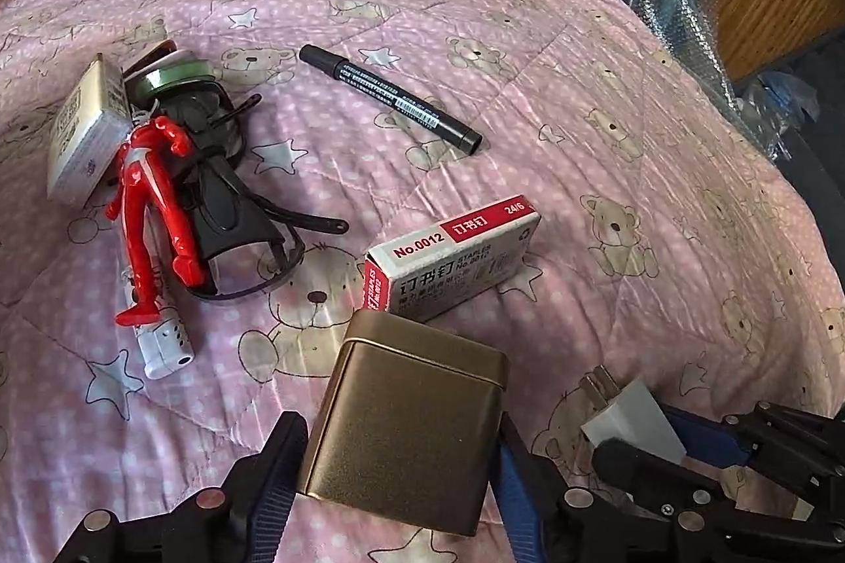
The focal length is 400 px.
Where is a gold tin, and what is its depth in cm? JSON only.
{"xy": [413, 416], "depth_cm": 9.5}
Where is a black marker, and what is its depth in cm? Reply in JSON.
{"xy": [387, 95], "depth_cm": 21.2}
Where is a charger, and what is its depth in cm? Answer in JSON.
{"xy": [623, 416], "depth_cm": 13.2}
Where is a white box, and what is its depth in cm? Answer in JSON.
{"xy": [82, 135], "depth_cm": 12.5}
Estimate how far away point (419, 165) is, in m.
0.199
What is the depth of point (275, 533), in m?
0.081
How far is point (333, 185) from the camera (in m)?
0.180
